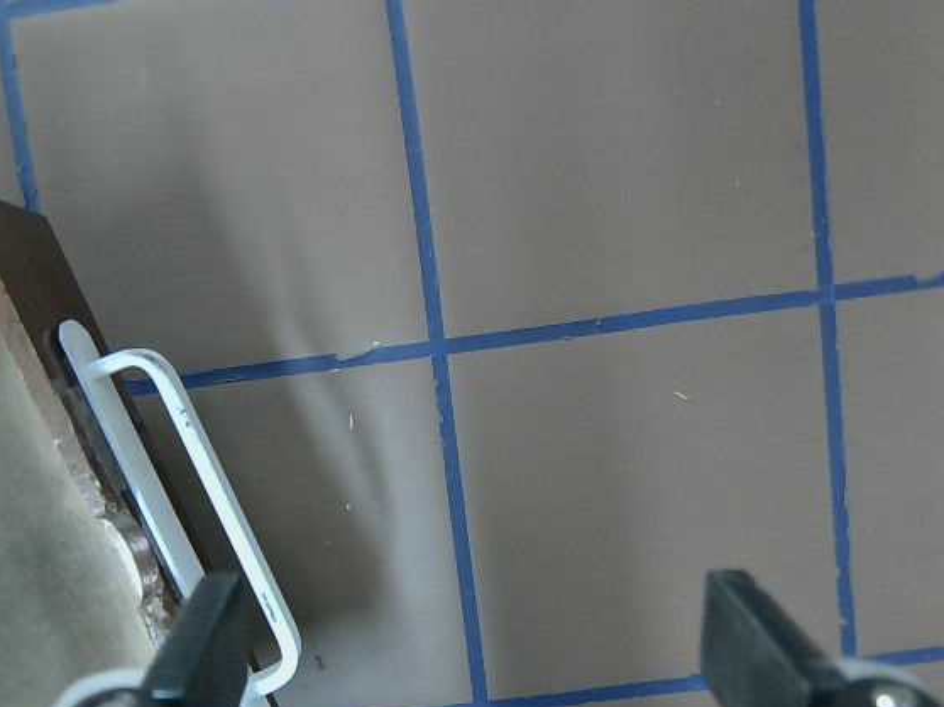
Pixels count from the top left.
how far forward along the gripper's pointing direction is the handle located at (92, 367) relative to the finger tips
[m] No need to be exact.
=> around 0.18 m
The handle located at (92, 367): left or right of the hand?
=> left
